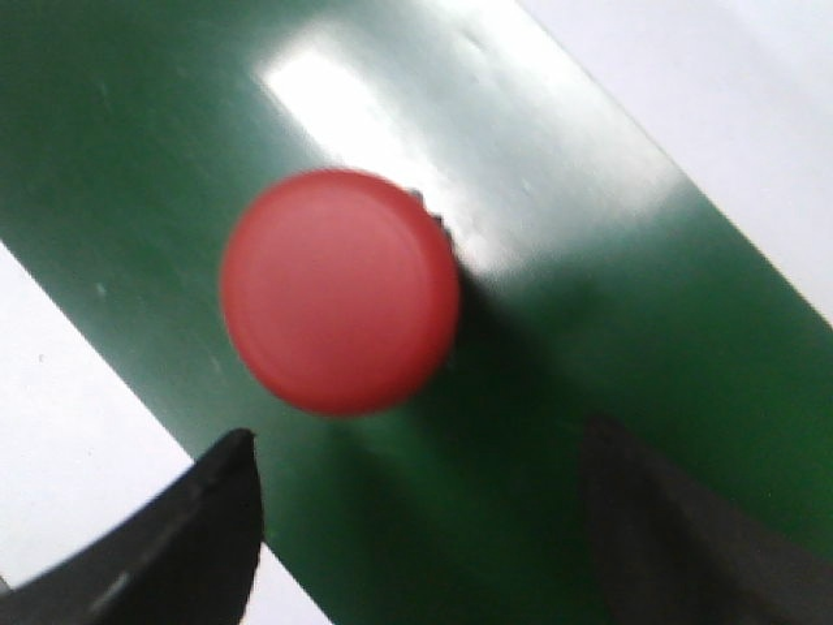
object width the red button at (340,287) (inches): 1.6
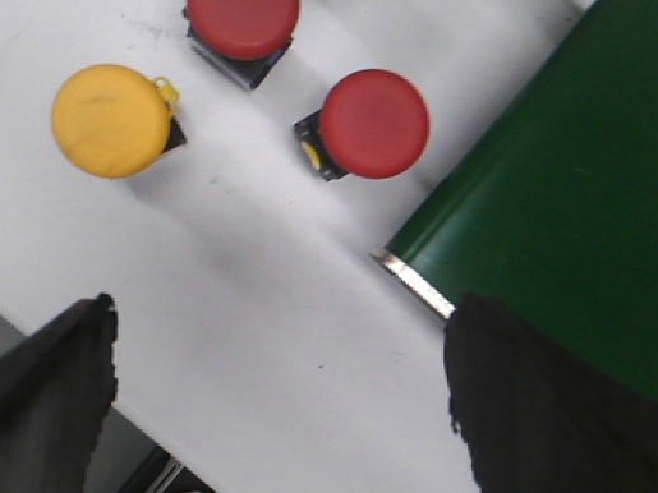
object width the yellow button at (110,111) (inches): 1.5
